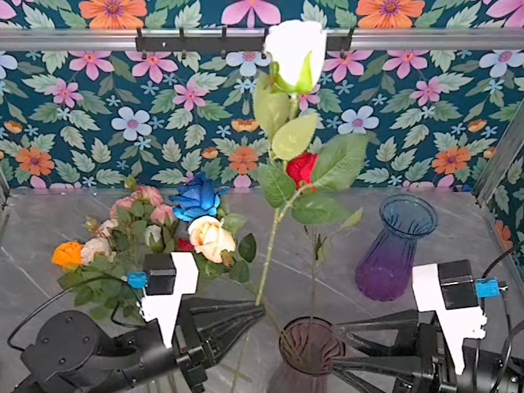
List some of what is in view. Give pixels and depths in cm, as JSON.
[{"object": "orange yellow artificial rose", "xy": [68, 255], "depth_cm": 105.0}, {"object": "dark pink ribbed glass vase", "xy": [311, 345], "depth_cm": 77.8}, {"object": "blue artificial flower", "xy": [200, 198], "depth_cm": 61.1}]
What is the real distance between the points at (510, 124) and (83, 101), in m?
0.93
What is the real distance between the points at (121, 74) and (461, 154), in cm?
78.9
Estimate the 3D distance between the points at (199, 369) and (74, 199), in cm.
83.2
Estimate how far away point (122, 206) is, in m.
1.12
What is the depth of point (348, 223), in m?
0.68
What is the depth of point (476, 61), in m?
1.00
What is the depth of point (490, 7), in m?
0.92
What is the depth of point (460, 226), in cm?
116.4
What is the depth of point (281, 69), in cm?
41.4
